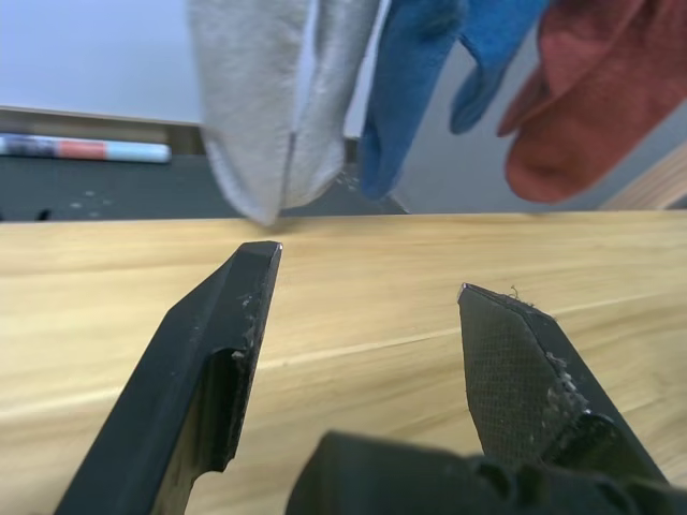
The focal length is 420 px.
The estimated depth of the spot at pixel (558, 94) from the camera is twelve inches.
Of the spot at pixel (484, 229) and the spot at pixel (655, 394), the one nearer the lens is the spot at pixel (655, 394).
The spot at pixel (653, 90) is at a depth of twelve inches.
The z-distance from the camera to the spot at pixel (630, 388) is eleven inches.
From where the picture was taken, the spot at pixel (334, 46) is about eight inches away.
